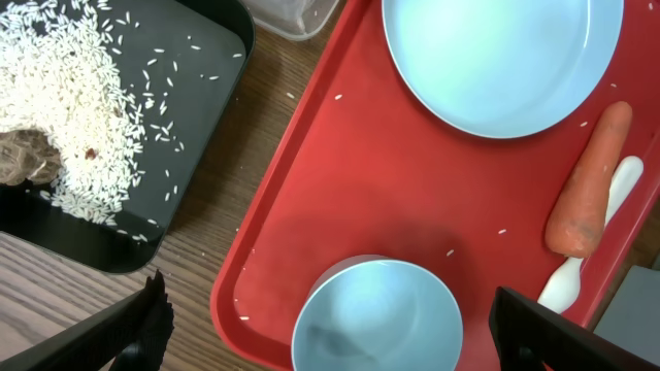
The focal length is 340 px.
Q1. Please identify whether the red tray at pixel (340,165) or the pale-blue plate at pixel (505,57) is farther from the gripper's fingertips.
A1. the pale-blue plate

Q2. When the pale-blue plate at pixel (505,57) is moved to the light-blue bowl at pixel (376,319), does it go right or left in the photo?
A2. left

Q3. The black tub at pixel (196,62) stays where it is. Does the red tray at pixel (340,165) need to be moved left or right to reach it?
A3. left

